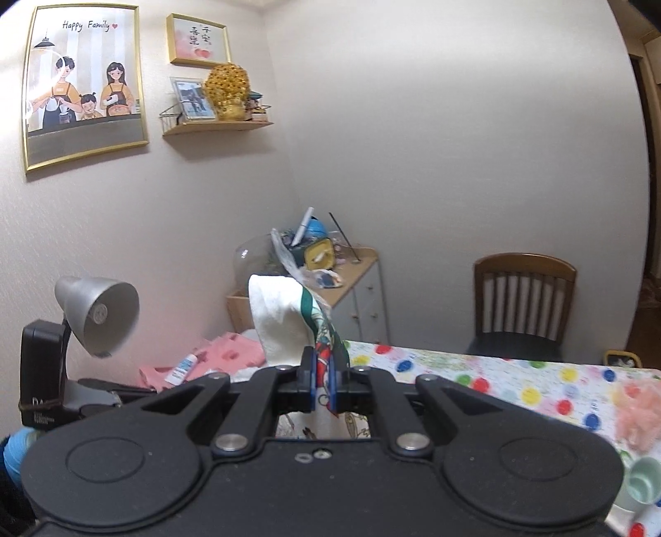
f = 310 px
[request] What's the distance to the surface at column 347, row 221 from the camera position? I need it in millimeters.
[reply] 1352mm.
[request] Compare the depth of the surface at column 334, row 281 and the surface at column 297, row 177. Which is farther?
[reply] The surface at column 297, row 177.
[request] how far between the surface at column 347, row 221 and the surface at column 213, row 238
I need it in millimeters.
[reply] 616mm.
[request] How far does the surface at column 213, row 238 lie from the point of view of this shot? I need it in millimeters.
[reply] 978mm.
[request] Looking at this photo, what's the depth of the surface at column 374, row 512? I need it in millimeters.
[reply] 41mm.
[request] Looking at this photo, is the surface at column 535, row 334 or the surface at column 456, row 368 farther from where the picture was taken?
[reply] The surface at column 535, row 334.
